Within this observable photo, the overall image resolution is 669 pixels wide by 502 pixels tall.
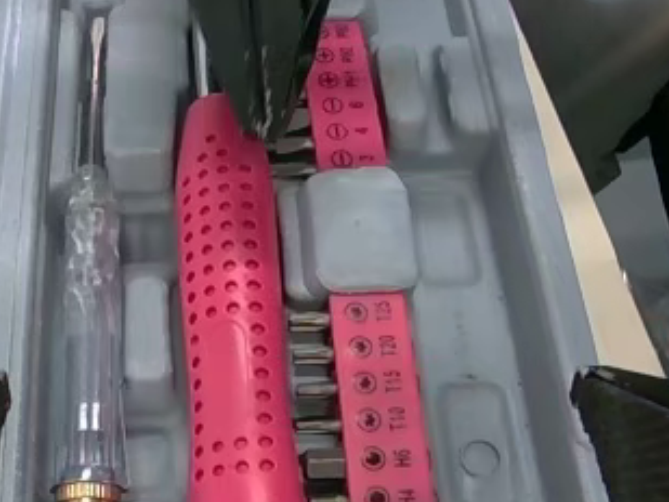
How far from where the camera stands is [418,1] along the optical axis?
0.745ft

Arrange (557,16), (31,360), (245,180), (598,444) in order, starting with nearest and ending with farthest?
(598,444), (31,360), (245,180), (557,16)

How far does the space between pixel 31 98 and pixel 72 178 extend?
0.076 ft

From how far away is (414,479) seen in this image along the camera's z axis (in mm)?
156

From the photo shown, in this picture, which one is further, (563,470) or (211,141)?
(211,141)

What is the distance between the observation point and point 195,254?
0.575 ft

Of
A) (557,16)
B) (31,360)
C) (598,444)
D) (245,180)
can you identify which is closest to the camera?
(598,444)

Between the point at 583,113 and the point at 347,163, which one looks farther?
the point at 583,113

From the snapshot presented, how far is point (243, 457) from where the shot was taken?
0.15m

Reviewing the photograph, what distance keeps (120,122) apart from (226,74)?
5.2 cm

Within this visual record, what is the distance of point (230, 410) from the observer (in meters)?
0.16

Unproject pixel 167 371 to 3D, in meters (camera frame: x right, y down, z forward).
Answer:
(-0.033, 0.024, 0.166)

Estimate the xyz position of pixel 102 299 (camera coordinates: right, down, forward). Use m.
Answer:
(-0.048, 0.010, 0.171)

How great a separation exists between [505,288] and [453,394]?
2.6 centimetres

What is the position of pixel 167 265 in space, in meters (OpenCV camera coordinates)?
(-0.036, 0.003, 0.182)

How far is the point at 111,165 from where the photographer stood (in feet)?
0.62

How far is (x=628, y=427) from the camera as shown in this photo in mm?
93

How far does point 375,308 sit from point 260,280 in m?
0.02

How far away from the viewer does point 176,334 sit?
17.5cm

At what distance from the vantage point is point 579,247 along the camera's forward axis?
199mm

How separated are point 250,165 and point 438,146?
45mm

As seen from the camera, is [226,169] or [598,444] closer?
[598,444]
